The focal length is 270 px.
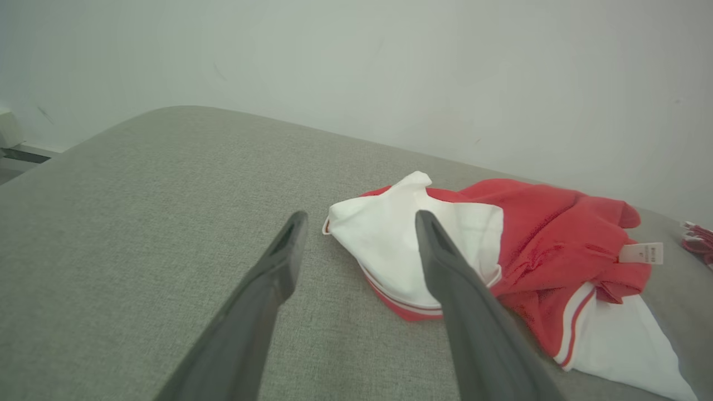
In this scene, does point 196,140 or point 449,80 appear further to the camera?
point 449,80

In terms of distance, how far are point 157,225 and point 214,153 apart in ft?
0.427

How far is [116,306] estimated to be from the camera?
0.554ft

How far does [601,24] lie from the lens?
0.474 metres

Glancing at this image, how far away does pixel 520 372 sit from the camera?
0.174ft

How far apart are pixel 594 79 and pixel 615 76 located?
41mm

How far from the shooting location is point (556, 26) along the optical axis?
48.2 cm

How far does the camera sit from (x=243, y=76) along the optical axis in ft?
1.850

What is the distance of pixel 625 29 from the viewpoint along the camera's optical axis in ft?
1.556

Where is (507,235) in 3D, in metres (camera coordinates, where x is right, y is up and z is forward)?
(0.126, -0.021, 0.223)

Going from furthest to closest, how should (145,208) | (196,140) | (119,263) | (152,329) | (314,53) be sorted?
(314,53), (196,140), (145,208), (119,263), (152,329)

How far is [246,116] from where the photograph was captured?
44.9 cm

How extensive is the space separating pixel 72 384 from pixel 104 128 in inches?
30.15

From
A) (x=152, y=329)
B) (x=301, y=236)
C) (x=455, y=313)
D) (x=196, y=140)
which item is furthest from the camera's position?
(x=196, y=140)

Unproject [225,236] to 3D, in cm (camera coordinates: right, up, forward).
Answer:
(-11.2, -2.2, 22.6)

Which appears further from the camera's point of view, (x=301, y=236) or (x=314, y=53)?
(x=314, y=53)

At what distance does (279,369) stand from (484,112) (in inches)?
24.13

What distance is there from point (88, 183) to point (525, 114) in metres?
0.731

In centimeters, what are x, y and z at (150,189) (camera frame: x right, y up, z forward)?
(-20.3, 2.1, 25.5)

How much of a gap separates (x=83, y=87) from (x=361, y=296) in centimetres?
83.3

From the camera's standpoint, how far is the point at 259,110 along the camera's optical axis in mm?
602

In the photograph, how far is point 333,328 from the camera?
0.612 ft
